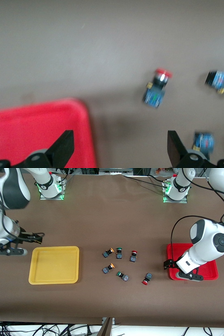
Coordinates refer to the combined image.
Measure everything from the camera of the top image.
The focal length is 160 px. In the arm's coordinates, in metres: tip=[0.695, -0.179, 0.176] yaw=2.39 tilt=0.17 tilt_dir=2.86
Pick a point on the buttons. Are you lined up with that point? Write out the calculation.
Buttons: at (154, 94)
Going straight down, the gripper lands at: (114, 101)
Offset right in the picture ~ 0.085 m
Offset up in the picture ~ 0.015 m
Picture right, in the arm's axes = (cos(yaw), sin(yaw)) = (cos(2.39), sin(2.39)) = (-0.731, 0.683)
Picture up, in the arm's axes = (-sin(yaw), cos(yaw)) = (-0.683, -0.731)
Move = offset right * picture right + offset up * picture up = 0.085 * (-0.731, 0.683) + 0.015 * (-0.683, -0.731) = (-0.072, 0.047) m
Target = tip + move = (0.695, -0.179) + (-0.072, 0.047) = (0.623, -0.132) m
Length of the move = sqrt((-0.072)**2 + 0.047**2) = 0.086 m
Lined up (within 0.02 m)? 0.086 >= 0.02, so no
